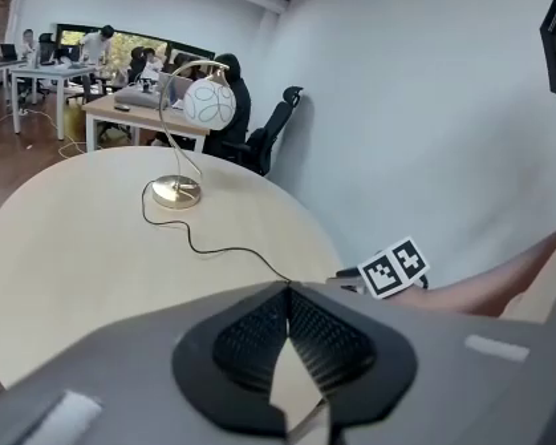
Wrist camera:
1. Give me the range from the camera to the surface at (336,85).
[a] 43.7 inches
[b] 29.2 inches
[a] 43.7 inches
2. Is the gap between the camera and the surface at (232,205) smaller than 49 inches?
[a] Yes
[b] No
[a] Yes
3. Is the surface at (238,124) in front of the surface at (258,272), as seen from the camera?
[a] No
[b] Yes
[a] No
4. does the surface at (455,279) sit further than 10 inches away from the lens
[a] Yes
[b] No
[a] Yes
5. how far away is the surface at (262,182) from the camera in this shot
[a] 20.4 inches
[b] 91.0 inches
[c] 55.3 inches
[d] 33.6 inches
[d] 33.6 inches
6. What depth does the camera see the surface at (121,47) at?
[a] 50.5 inches
[b] 84.8 inches
[b] 84.8 inches
